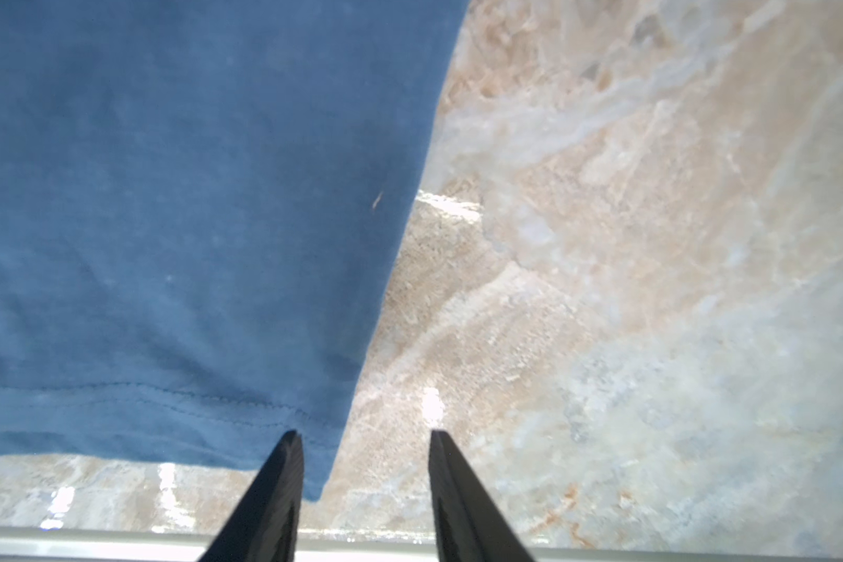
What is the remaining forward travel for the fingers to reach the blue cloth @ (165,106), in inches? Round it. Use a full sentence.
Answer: The approach-axis offset between the TCP and the blue cloth @ (165,106) is 1 in.
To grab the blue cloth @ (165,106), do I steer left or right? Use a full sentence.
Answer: With respect to the fingers, the blue cloth @ (165,106) is located on the left.
